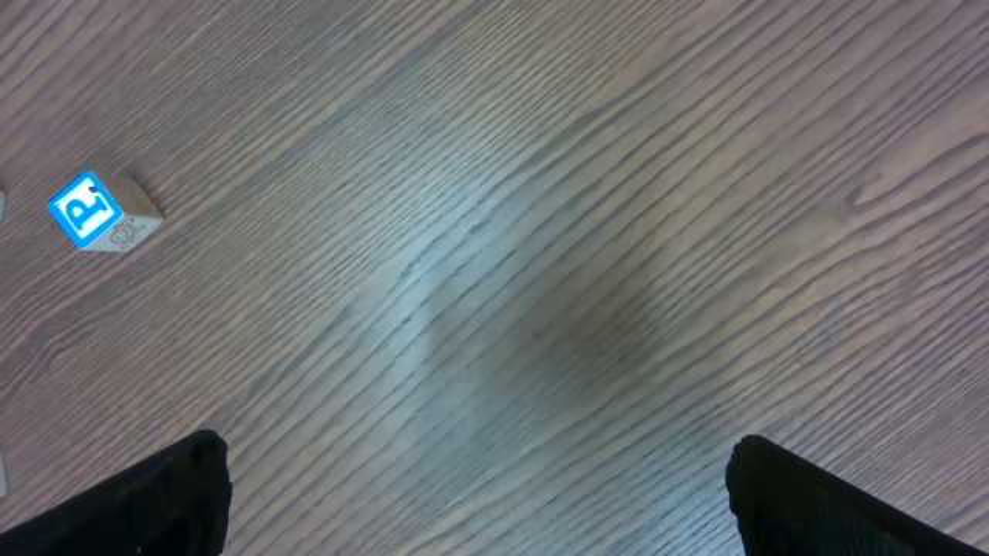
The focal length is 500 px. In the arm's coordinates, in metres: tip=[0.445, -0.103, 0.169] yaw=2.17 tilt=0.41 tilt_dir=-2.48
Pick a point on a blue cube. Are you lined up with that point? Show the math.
Blue cube: at (98, 213)
Where the gripper would land: (500, 335)
Error right in the picture: about -0.202 m
Error up in the picture: about 0.061 m
Picture right, in the arm's axes = (cos(yaw), sin(yaw)) = (cos(2.17), sin(2.17)) = (-0.564, 0.826)
Picture up, in the arm's axes = (-sin(yaw), cos(yaw)) = (-0.826, -0.564)
Move = error right * picture right + error up * picture up = -0.202 * (-0.564, 0.826) + 0.061 * (-0.826, -0.564) = (0.064, -0.201) m
Target = tip + move = (0.445, -0.103) + (0.064, -0.201) = (0.509, -0.304) m
Length of the move = sqrt(0.064^2 + (-0.201)^2) = 0.211 m
Lined up (within 0.02 m)? 0.211 >= 0.02, so no
